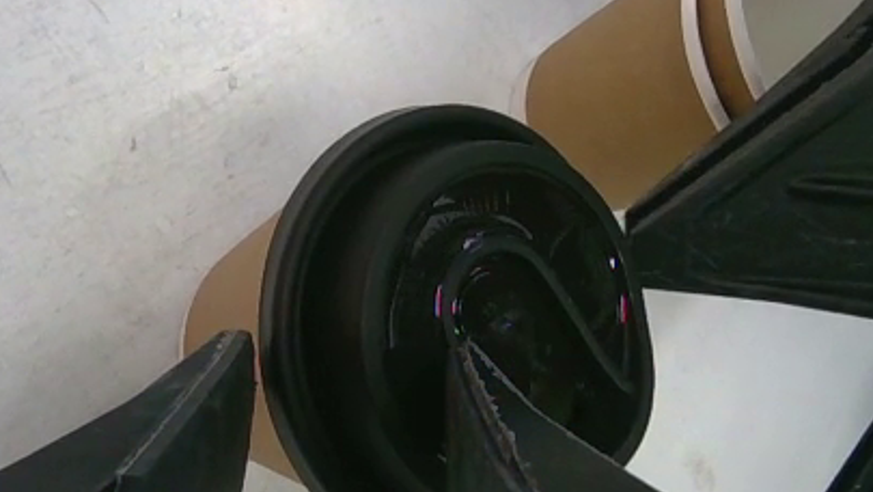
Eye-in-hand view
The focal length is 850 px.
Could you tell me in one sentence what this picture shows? A brown paper cup with a black plastic lid lies on a pale, scuffed surface between dark gripper fingers, with more brown cups at the top right.
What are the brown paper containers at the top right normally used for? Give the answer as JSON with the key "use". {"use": "holding drinks"}
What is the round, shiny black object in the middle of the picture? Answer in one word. Lid
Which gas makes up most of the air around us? Nitrogen makes up most of the air around us.
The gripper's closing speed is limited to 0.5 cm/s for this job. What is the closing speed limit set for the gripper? The gripper's closing speed is limited to 0.5 cm/s.
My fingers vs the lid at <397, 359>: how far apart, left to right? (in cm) 0.9 right
